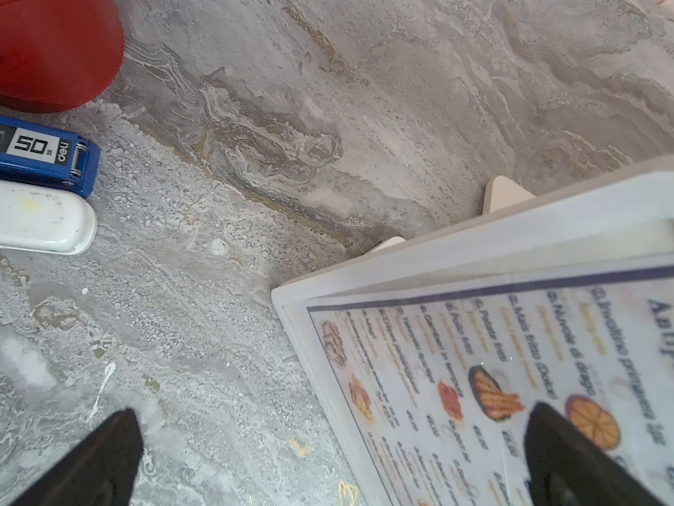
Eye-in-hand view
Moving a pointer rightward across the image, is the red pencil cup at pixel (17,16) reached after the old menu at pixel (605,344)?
no

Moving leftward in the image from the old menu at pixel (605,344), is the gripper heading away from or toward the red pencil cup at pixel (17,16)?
toward

